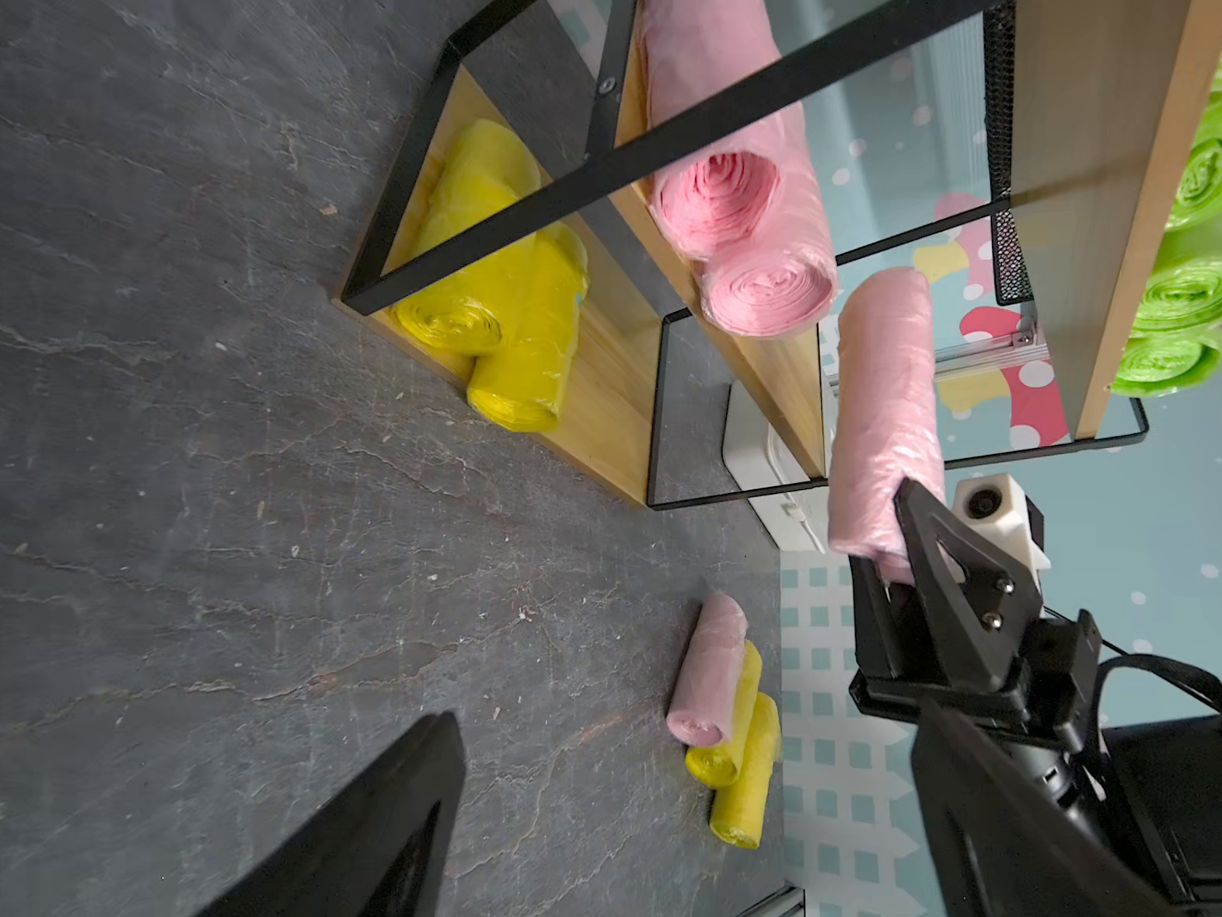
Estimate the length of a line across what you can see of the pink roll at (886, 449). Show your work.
True span ≈ 14.1 cm
Edge pixels: (886, 270), (886, 579)
Span in the image = 579 − 270 = 309 px
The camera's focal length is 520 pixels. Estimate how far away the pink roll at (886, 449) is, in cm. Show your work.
Distance = focal length × true span / span in the image = 520 × 14.1 / 309 = 23.7 cm
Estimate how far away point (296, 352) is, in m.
0.242
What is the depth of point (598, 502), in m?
0.426
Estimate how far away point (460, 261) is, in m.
0.219
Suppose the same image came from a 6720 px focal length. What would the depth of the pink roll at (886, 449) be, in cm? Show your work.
Distance = focal length × true span / span in the image = 6720 × 14.1 / 309 = 306.6 cm
